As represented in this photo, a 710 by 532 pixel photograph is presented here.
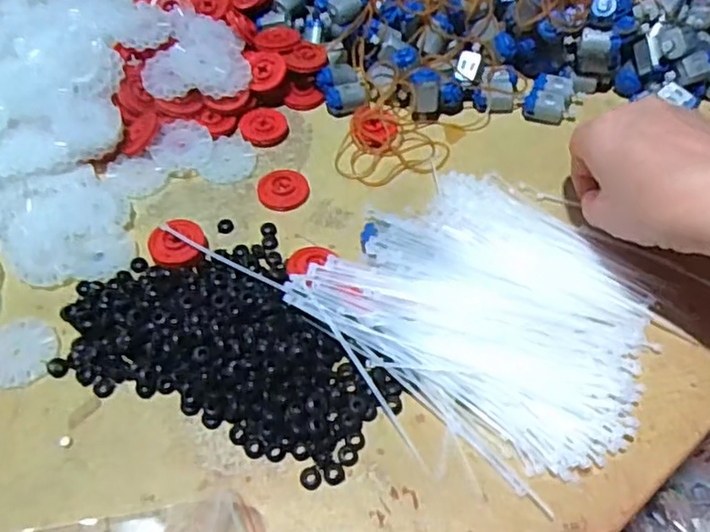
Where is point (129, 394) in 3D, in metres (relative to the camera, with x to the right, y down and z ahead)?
(-0.116, 0.066, 0.329)

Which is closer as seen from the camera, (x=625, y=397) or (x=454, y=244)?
(x=625, y=397)

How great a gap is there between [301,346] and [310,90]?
8.75 inches

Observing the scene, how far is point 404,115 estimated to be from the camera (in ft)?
1.503

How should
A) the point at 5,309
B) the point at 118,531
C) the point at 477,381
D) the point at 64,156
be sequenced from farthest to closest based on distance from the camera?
the point at 64,156 → the point at 5,309 → the point at 477,381 → the point at 118,531

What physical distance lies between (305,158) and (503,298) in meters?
0.169

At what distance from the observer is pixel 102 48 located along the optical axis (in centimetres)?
42.8

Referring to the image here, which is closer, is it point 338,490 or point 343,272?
point 338,490

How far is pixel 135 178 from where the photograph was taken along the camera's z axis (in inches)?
16.37

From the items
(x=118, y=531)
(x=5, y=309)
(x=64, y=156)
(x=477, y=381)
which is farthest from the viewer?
(x=64, y=156)

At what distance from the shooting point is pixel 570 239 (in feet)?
1.246

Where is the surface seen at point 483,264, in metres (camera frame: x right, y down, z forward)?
(0.073, -0.001, 0.361)

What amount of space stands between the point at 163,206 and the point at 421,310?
0.180 metres

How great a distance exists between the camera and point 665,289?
1.182 feet

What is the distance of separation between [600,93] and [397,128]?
0.511 feet

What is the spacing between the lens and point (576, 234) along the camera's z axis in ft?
1.258

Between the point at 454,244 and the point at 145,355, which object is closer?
the point at 145,355

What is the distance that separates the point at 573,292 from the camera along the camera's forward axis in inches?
14.03

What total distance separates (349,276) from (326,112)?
162 mm

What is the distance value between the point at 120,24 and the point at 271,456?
1.032 feet

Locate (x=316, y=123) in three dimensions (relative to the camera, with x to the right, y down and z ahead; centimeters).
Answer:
(-2.8, -10.1, 45.4)

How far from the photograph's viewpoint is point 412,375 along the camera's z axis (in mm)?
325

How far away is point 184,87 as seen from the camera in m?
0.430
